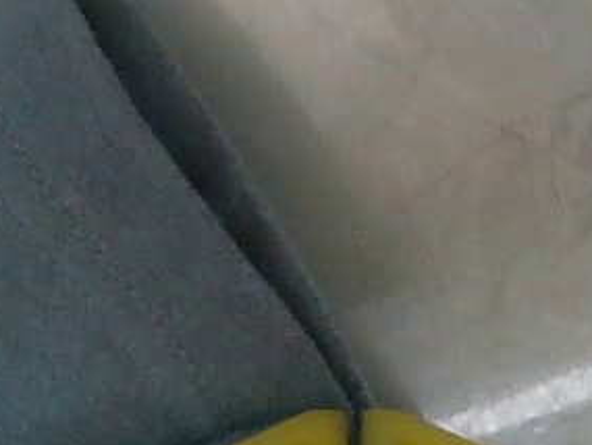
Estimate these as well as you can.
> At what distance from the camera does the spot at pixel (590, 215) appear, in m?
0.11 m or so.
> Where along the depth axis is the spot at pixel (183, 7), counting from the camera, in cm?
It's 11 cm away.
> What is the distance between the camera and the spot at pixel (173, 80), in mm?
Approximately 114 mm.
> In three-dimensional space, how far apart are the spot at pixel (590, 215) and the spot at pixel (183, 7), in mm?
Just about 62 mm.
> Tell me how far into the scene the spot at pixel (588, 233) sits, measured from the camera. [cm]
11 cm from the camera.
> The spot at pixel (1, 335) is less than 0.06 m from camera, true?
No
